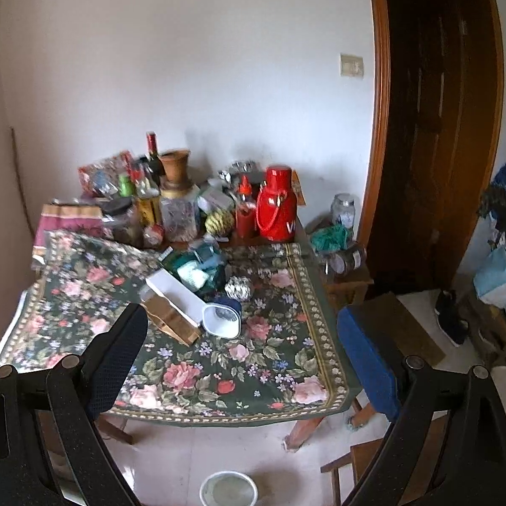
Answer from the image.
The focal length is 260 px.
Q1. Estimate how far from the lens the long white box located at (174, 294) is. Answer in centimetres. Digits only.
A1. 50.2

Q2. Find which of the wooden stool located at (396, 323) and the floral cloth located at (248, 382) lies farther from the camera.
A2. wooden stool

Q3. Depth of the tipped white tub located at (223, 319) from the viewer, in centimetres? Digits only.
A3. 44.7

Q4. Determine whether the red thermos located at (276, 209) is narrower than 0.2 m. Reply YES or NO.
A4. YES

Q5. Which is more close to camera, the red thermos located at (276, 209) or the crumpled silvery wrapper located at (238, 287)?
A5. crumpled silvery wrapper

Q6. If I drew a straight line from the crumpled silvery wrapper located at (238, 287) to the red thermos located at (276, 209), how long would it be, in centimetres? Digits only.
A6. 22.2

